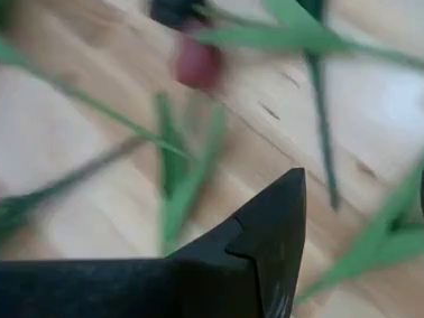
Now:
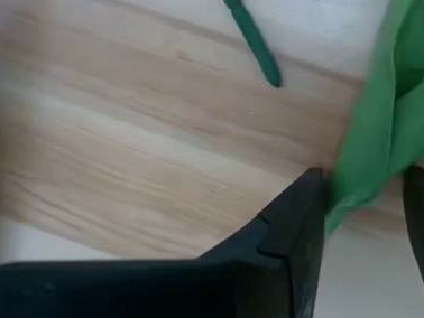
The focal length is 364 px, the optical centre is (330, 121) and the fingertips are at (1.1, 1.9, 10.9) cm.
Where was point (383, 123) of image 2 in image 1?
[373, 246]
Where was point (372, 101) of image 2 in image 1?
[369, 231]
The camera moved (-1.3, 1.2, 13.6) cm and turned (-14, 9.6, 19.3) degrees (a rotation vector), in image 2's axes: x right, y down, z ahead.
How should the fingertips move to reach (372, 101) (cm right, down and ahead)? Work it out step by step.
Match in image 1: (369, 231)
Lens distortion: small
With the camera's turn undone = (369, 231) rotated by (14, -9.6, -19.3) degrees = (326, 132)
Disparity in x = 326 - 372 = -46 px
Pixels from centre = 326 - 330 = -4 px
Depth = (focal length · move right - pixels from centre · move ahead) / disparity = (364 · (-1.3) - (-4) · 13.6) / (-46) = (-473.2 - (-54.4)) / (-46) = -418.8 / (-46) = 9.1 cm
Right of the camera = (x - centre x) · depth / focal length = (372 - 330) · 9.1 / 364 = 1.1 cm
Down from the camera = (y - centre y) · depth / focal length = (101 - 121) · 9.1 / 364 = -0.5 cm
Offset = (right, down, depth) - fingertips = (1.1, -0.5, 9.1) - (1.1, 1.9, 10.9) = (0.0, -2.4, -1.8) cm
Would closing now pinch that exact spot? no
